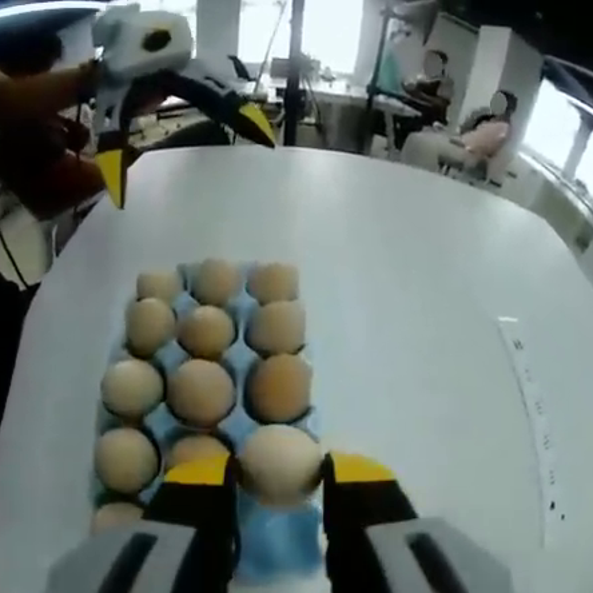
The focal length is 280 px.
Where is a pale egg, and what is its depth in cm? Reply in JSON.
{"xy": [201, 391], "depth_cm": 14.8}
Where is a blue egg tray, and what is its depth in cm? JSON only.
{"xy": [278, 538], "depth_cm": 12.6}
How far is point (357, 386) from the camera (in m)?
0.213
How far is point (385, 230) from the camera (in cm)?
34.7
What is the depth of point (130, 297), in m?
0.249
